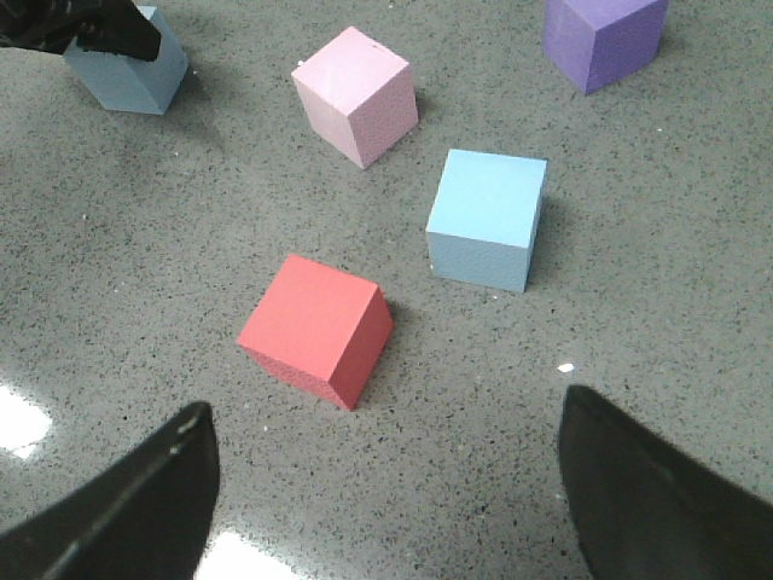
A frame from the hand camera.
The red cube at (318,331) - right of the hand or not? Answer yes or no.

no

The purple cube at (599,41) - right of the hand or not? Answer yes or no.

yes

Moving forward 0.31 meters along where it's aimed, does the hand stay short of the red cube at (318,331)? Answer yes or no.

no

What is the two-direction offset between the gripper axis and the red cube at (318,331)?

To center the red cube at (318,331) on the tool axis, the gripper moves 4 centimeters left and 7 centimeters down.

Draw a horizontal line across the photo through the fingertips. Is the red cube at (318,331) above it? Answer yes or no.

Yes.

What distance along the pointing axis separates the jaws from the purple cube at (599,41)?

Close to 34 centimeters.

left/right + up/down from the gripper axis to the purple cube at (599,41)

It's 14 centimeters right and 8 centimeters up in the gripper's frame.

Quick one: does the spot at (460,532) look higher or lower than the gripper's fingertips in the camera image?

In the camera image, the spot at (460,532) appears lower than the gripper's fingertips.

